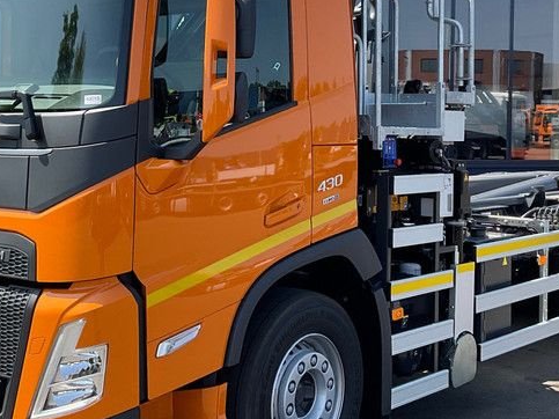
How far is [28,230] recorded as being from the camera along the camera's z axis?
12.0 feet

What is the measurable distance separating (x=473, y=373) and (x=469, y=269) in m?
0.64

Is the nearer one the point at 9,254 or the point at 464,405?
the point at 9,254

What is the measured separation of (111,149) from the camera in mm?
3618

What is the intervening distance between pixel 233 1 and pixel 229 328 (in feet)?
4.75

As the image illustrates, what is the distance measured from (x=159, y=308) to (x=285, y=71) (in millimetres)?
1308

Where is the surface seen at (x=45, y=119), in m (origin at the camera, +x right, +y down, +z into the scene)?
(-0.95, -0.36, 3.67)

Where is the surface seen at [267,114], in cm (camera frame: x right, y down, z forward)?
(-5, -45, 426)

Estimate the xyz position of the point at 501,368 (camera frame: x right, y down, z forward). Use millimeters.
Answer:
(1688, 1200, 7217)

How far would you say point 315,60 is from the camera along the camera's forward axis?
4516 millimetres

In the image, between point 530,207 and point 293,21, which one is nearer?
point 293,21

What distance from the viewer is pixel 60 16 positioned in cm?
381

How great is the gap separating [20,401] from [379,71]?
2.65m

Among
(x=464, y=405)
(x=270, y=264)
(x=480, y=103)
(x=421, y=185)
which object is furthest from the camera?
(x=480, y=103)

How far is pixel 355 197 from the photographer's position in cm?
486

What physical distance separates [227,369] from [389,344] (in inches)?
44.2

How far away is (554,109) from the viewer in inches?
718

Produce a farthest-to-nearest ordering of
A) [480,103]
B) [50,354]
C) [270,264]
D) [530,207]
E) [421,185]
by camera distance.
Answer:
1. [480,103]
2. [530,207]
3. [421,185]
4. [270,264]
5. [50,354]

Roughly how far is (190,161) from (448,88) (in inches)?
99.5

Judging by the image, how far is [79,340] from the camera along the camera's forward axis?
11.8 feet

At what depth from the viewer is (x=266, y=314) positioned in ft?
14.5

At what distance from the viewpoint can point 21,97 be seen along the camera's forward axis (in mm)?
3747

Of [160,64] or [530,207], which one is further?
[530,207]
